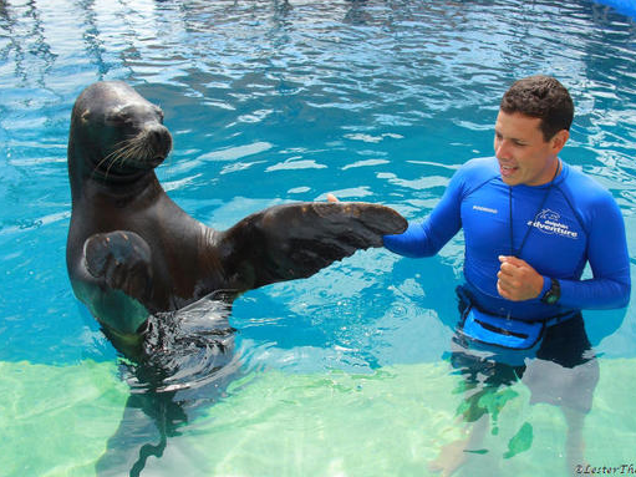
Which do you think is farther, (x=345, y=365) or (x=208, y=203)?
(x=208, y=203)

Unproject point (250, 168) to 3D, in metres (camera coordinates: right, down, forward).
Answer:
(-0.62, -0.64, 5.56)

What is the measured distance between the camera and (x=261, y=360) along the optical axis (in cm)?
350

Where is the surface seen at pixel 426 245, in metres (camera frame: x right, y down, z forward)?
(0.58, 0.04, 3.22)

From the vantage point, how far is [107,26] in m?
11.0

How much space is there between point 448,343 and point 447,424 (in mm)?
708

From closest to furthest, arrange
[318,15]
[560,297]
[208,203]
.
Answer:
[560,297]
[208,203]
[318,15]

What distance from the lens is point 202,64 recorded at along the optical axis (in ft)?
28.0

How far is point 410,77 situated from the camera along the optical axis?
8.08m

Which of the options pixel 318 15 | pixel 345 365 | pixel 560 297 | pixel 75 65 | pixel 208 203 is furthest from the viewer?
pixel 318 15

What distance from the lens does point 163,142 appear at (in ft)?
8.87

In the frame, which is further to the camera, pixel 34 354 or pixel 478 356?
pixel 34 354

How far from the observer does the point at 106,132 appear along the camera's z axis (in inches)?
110

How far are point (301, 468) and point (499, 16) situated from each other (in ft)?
37.0

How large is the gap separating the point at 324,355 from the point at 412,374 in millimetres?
527

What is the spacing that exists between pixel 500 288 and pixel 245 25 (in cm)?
958

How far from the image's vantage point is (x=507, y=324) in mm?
2963

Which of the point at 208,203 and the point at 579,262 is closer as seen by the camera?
the point at 579,262

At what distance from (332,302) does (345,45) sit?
6.70 meters

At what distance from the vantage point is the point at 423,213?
4833 mm

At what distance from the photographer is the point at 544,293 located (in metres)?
2.62

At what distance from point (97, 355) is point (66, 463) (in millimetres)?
812

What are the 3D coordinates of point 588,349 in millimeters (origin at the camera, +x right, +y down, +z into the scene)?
(1296, 531, 2865)
